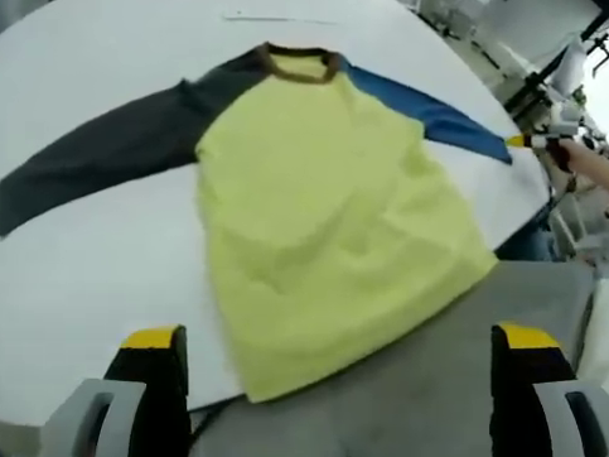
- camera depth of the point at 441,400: 203 millimetres
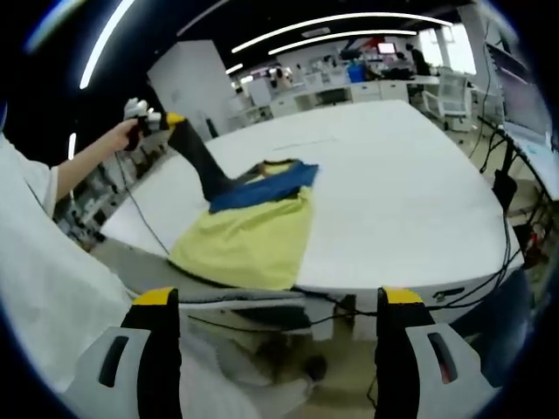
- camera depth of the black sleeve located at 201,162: 481 millimetres
